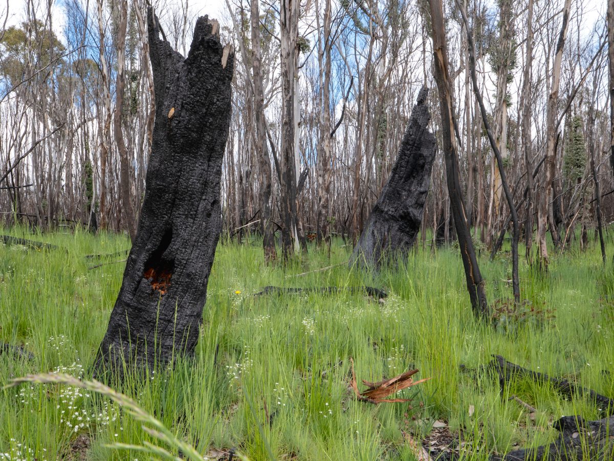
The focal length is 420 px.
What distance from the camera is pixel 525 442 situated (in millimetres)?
1897

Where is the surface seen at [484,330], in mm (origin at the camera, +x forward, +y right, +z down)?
(3133, 1316, 742)

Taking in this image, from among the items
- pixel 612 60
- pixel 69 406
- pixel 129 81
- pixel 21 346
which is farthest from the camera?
pixel 129 81

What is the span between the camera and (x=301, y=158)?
1566cm

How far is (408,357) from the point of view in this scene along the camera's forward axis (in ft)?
8.66

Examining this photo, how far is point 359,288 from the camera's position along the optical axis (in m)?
4.09

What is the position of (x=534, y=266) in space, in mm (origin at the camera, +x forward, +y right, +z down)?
(5227, 2809, 449)

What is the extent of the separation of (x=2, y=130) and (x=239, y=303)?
14.3 meters

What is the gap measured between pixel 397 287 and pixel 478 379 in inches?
88.2

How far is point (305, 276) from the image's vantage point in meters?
4.81

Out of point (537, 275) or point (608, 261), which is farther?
point (608, 261)

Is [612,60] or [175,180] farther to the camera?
[612,60]

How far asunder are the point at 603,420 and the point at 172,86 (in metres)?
2.47

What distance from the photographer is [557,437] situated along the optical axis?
188cm

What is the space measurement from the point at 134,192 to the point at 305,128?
621 centimetres

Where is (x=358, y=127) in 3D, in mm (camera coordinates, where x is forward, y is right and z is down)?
(8859, 1077, -2153)

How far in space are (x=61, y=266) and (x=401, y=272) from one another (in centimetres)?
353

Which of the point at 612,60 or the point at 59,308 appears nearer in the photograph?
the point at 59,308

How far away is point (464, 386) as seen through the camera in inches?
89.0

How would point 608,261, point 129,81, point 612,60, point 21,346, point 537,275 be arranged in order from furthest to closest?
1. point 129,81
2. point 608,261
3. point 537,275
4. point 612,60
5. point 21,346

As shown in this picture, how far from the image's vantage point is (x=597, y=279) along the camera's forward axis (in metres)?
4.95

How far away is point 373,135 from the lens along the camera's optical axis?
8.26 meters

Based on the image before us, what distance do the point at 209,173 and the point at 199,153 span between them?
0.37 ft
